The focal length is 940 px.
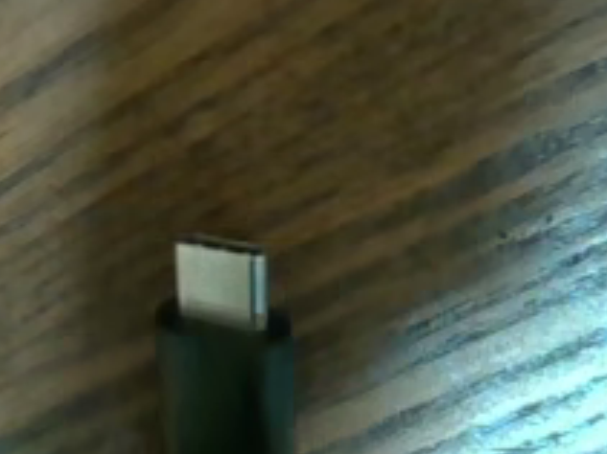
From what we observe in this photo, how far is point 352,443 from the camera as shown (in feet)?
0.304

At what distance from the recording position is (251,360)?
0.273ft

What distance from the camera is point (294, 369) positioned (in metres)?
0.086

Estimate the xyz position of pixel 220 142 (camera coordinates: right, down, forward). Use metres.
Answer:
(-0.007, -0.007, 0.079)

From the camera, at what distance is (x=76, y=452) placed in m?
0.094

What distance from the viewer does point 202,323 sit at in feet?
0.277

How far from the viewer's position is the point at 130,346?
0.088 metres

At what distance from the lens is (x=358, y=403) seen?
91 millimetres

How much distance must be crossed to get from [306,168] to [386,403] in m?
0.025

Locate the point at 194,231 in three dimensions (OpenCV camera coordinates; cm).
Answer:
(-1.0, 0.0, 8.3)

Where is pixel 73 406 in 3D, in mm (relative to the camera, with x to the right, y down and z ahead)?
(-23, 18, 91)

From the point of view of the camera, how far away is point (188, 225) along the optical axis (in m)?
0.083

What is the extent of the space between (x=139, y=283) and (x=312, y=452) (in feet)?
0.081

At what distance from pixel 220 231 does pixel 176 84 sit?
14 millimetres

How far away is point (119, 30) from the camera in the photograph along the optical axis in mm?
75

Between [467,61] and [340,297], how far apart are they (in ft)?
0.079
